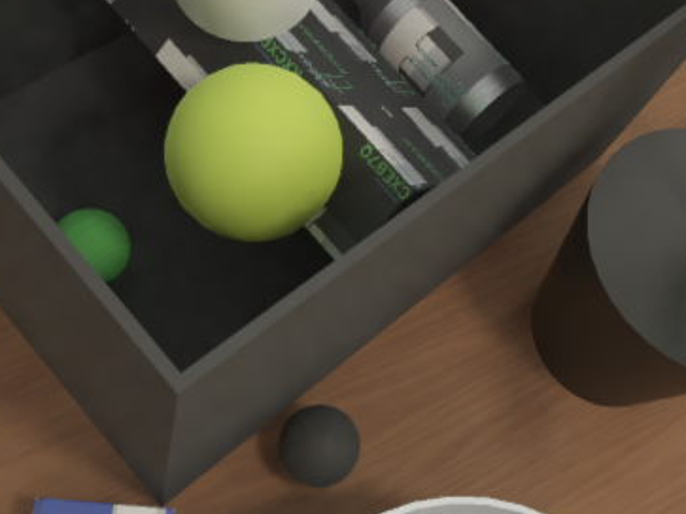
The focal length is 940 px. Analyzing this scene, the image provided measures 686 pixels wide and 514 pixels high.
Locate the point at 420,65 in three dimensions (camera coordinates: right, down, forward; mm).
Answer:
(49, -122, 599)

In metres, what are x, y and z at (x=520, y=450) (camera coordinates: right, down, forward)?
(0.107, 0.117, 0.559)

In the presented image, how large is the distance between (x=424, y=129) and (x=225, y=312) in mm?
158

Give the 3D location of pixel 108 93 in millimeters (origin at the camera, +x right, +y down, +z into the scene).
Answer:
(-146, -102, 600)

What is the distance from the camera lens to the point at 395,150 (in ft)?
1.577

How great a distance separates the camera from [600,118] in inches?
19.47

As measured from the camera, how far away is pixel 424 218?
1.207ft

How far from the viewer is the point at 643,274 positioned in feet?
1.543

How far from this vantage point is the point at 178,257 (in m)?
0.564

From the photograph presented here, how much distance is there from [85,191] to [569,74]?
1.060ft

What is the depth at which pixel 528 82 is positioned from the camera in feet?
2.189

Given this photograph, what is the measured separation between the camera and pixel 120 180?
1.892ft

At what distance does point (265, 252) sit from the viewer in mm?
576

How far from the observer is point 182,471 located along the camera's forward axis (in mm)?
453
